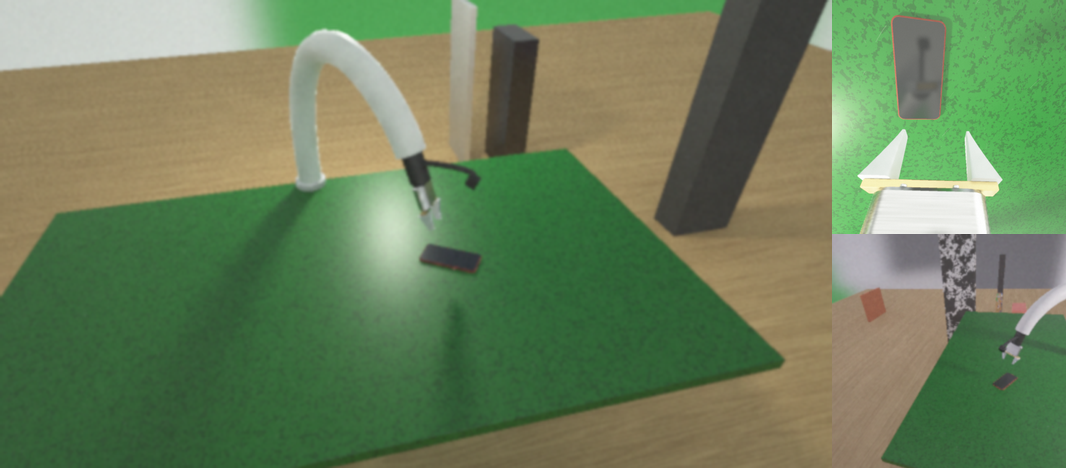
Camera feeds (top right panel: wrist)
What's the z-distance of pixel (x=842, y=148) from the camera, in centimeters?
24.6 centimeters

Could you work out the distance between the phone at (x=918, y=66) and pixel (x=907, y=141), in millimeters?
137 millimeters

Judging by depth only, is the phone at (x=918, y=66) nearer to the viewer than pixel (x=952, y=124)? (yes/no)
yes

